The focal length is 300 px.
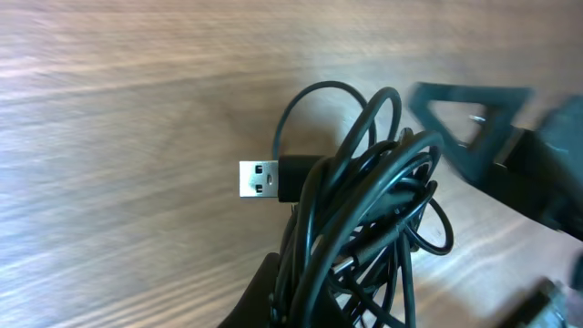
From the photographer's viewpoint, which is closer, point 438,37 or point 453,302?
point 438,37

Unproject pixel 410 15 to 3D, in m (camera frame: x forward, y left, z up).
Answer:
(0.284, -0.115, 0.144)

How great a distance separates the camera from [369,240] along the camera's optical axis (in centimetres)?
10.8

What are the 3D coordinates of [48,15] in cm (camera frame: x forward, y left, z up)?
(15.3, 12.7, 7.8)

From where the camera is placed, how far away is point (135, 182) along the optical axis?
0.571ft

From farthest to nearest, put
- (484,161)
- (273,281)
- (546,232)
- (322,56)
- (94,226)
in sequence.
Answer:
(546,232) → (322,56) → (484,161) → (94,226) → (273,281)

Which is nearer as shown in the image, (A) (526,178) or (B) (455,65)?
(A) (526,178)

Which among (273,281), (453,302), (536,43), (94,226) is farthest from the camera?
(536,43)

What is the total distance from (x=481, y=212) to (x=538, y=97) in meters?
0.205

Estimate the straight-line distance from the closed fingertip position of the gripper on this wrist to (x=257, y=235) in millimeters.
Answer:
121

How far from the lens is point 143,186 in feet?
0.578

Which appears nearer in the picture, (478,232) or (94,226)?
(94,226)

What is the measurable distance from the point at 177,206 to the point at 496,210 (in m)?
0.376

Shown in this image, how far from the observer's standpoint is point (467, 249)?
340 mm

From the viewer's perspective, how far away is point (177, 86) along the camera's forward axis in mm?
184

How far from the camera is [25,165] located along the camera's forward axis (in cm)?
15.0

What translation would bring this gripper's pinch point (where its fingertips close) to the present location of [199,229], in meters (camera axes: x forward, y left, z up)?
(0.097, 0.059, -0.008)

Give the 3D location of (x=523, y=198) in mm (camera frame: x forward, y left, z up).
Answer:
(168, -133, -19)

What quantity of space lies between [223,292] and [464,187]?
282 millimetres

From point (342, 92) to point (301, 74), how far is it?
0.131 feet

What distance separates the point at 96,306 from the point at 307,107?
187 millimetres

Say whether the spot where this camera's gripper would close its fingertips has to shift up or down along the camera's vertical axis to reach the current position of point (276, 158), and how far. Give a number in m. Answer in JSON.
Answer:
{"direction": "up", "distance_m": 0.038}

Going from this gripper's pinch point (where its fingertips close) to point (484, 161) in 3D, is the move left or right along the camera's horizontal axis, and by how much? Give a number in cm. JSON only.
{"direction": "right", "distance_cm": 12.7}

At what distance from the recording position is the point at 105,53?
0.165 m

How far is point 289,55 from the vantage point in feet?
0.726

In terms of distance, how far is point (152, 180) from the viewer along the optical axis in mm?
179

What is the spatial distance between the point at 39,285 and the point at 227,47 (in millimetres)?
174
